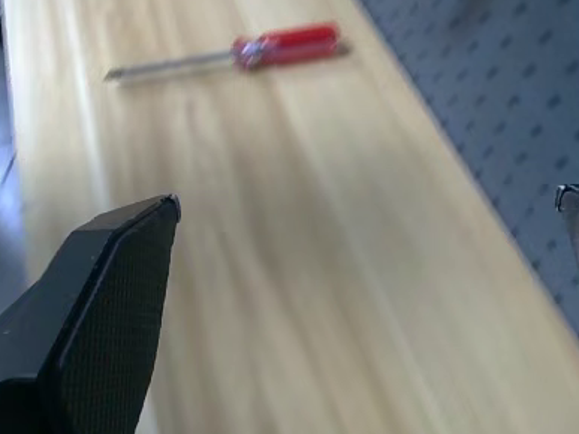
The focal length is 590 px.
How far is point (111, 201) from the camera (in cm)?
37.6
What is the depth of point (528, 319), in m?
0.347
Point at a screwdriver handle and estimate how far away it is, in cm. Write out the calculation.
Position in the image: (302, 44)
Opposite edges: (232, 55), (339, 38)
Apparent size = sqrt((339 - 232)^2 + (55 - 38)^2) = 108 px
Physical size ≈ 8.4 cm
Depth = focal length * physical size / apparent size = 590 * 8.4 / 108 = 45.9 cm
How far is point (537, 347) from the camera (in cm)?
33.7
